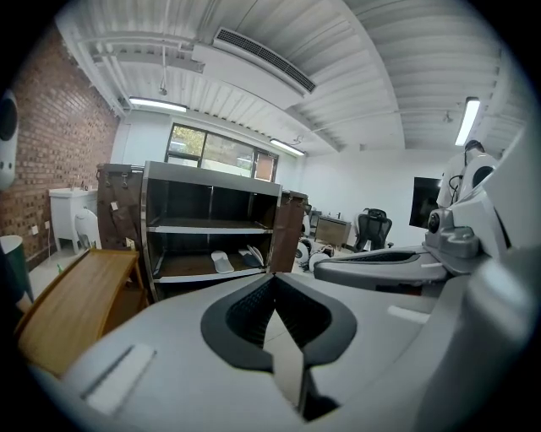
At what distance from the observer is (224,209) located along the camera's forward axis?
106.0cm

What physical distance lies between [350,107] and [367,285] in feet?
10.086

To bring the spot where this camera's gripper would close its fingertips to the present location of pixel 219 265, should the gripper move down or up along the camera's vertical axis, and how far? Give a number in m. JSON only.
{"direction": "down", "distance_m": 0.300}

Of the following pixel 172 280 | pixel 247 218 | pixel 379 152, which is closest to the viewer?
pixel 172 280

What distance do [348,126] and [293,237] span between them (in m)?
3.173

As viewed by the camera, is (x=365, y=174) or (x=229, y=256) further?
(x=365, y=174)

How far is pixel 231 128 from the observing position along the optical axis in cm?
312.1

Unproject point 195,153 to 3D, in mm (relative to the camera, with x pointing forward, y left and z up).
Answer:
(2980, 2016, 1592)

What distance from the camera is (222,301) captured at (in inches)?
2.32

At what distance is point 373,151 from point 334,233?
2.580m

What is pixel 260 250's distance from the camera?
952 millimetres

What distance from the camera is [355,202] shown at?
3.119 m

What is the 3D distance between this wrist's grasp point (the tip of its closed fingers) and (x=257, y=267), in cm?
83.5

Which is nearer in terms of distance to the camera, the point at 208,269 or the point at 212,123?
the point at 208,269

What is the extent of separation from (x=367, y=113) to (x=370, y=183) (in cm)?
178.4

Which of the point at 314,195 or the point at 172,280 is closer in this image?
the point at 172,280

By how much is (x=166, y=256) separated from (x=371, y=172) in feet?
14.067

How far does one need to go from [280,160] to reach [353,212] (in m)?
2.987

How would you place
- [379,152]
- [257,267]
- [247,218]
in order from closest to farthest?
[257,267] < [247,218] < [379,152]

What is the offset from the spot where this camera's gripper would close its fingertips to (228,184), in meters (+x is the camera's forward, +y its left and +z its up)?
(0.513, 0.220, 0.198)

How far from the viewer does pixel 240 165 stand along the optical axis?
3797 millimetres

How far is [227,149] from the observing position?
3.477 metres

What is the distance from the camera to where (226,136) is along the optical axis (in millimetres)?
3339

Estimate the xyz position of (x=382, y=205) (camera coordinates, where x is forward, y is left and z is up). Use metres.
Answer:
(2.588, -2.808, 0.182)

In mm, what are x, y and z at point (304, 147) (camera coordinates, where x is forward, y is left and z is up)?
(4097, -1202, 2301)

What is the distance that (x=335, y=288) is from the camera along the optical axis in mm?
68

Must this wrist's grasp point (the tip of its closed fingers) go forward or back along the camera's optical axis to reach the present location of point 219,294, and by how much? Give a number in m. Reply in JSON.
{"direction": "back", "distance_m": 0.045}
